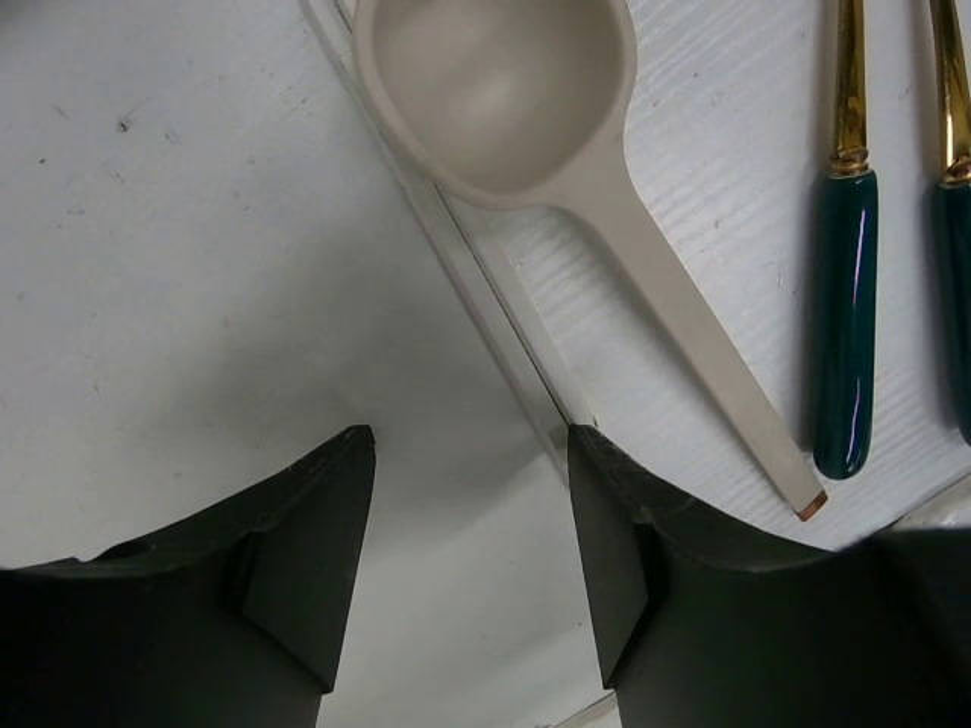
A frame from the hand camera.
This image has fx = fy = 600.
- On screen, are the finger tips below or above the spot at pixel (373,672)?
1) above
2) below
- 1
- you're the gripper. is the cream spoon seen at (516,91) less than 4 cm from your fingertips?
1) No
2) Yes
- 1
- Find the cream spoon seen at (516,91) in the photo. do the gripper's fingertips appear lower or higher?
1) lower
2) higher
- 1
